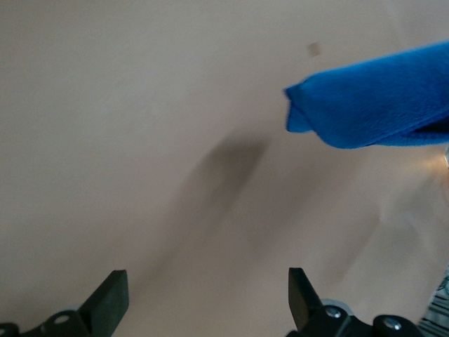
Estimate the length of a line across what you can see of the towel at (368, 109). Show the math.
True span ≈ 8.1 cm
Opposite edges: (366, 61), (371, 145)
Apparent span = √((371 - 366)² + (145 - 61)²) = 84 px
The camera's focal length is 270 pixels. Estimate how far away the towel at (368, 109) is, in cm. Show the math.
Depth = focal length × true span / apparent span = 270 × 8.1 / 84 = 26.0 cm
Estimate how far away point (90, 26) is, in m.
0.342
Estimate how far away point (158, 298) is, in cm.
38.7
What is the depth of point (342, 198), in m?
0.565
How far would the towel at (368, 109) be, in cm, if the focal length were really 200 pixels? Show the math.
Depth = focal length × true span / apparent span = 200 × 8.1 / 84 = 19.3 cm
